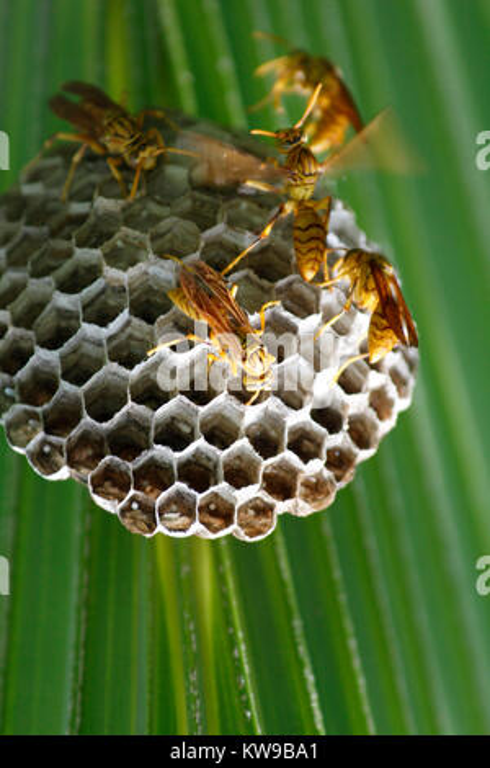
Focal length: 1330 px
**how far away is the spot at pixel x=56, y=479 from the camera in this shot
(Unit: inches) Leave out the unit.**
5.3

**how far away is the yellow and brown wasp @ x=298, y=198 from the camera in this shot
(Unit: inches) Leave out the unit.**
5.5

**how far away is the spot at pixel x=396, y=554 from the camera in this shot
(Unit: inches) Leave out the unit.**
5.8

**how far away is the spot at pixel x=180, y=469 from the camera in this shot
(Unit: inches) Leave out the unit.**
5.2

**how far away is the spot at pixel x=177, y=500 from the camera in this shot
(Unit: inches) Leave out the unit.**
5.2

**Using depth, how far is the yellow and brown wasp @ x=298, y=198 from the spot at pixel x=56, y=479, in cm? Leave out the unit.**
3.9

